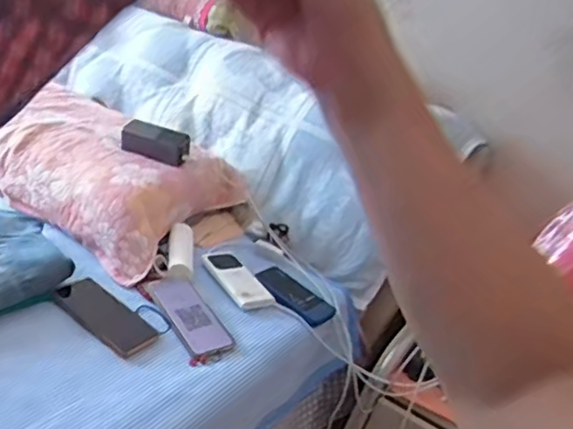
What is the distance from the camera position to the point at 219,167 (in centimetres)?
114.5

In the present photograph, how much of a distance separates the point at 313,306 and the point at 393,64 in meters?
0.69

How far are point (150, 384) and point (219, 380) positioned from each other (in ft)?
0.36

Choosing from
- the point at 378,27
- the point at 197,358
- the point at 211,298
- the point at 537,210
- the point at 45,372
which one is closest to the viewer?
the point at 378,27

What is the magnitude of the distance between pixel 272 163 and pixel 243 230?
148mm

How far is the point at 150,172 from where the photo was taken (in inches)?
41.74

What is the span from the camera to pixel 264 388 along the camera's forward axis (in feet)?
2.89

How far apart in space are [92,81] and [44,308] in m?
0.78

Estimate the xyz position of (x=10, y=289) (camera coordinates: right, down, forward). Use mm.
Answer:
(-393, 105, 776)

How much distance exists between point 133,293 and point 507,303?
0.66 meters

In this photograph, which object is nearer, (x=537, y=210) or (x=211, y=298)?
(x=211, y=298)

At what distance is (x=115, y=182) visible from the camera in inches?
40.13

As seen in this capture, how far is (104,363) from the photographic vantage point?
756mm

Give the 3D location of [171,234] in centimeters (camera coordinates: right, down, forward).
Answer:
(-21.5, 3.6, 106.8)

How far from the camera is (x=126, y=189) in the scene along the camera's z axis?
3.148ft

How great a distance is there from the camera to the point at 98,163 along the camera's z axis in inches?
41.79

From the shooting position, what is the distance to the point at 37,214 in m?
1.02

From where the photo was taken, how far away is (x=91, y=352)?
0.76 metres

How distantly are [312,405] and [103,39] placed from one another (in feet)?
3.33

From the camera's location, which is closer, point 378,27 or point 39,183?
point 378,27

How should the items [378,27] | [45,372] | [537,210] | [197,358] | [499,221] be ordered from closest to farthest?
[499,221] < [378,27] < [45,372] < [197,358] < [537,210]

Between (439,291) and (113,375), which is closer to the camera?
(439,291)

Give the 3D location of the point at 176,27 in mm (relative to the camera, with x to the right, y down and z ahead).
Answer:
(-271, -446, 1435)
